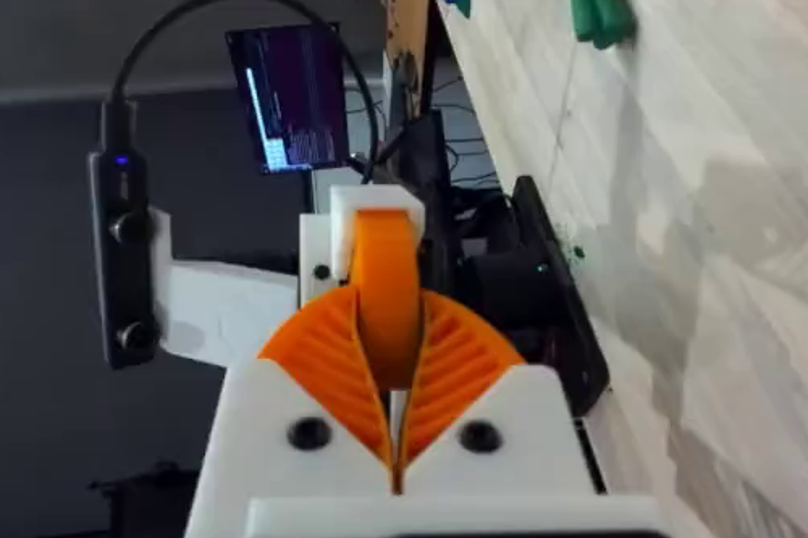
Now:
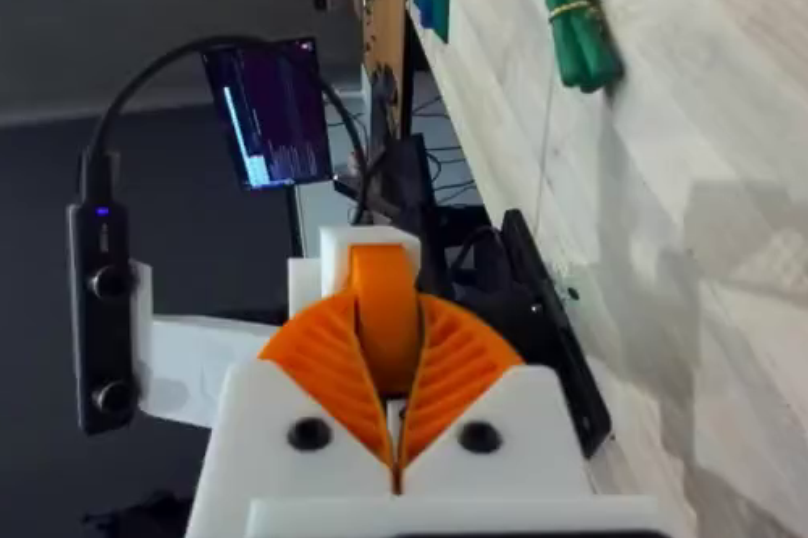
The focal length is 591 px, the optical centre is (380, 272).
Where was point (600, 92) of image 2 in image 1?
[614, 47]
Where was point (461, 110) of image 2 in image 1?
[479, 83]
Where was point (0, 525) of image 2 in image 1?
[10, 489]
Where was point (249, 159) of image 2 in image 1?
[268, 141]
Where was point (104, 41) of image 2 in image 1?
[130, 20]
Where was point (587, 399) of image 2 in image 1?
[587, 354]
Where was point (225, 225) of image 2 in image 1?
[241, 207]
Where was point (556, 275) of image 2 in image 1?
[564, 236]
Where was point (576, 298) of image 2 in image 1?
[582, 257]
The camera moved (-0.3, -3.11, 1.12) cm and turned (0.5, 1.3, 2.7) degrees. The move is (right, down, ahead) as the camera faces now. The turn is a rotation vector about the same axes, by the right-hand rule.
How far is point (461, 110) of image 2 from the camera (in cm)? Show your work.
Match in image 1: (479, 83)
Lens distortion: small
With the camera's turn undone = (479, 83) rotated by (-0.5, -1.3, -2.7) degrees = (456, 85)
Disparity in y = 85 − 110 = -25 px
Pixels from centre = 85 − 272 = -187 px
Depth = (focal length × move down − pixels from centre × move ahead) / disparity = (591 × (-3.11) − (-187) × 1.12) / (-25) = (-1838.01 − (-209.44)) / (-25) = -1628.57 / (-25) = 65.1 cm
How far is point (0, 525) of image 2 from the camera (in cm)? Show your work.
Match in image 1: (10, 489)
Lens distortion: small
With the camera's turn undone = (10, 489) rotated by (-0.5, -1.3, -2.7) degrees = (1, 516)
Disparity in y = 516 − 525 = -9 px, too small to triangulate
Estimated depth ≈ 206.5 cm
